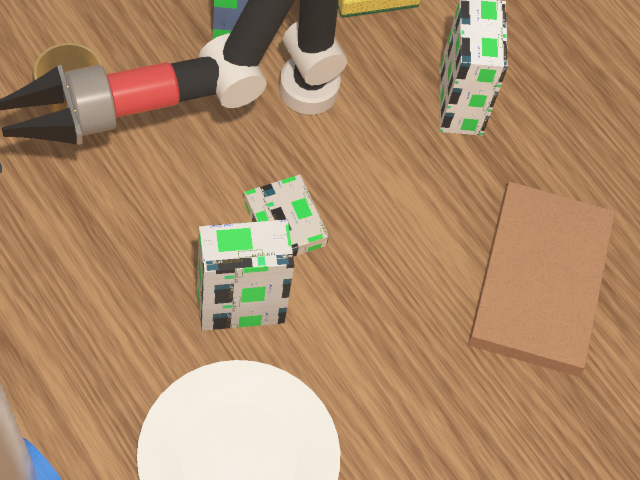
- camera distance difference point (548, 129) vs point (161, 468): 0.3 meters
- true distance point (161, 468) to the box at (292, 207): 0.4 meters
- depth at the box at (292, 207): 1.7 meters
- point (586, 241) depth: 1.7 meters
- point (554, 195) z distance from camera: 1.7 meters
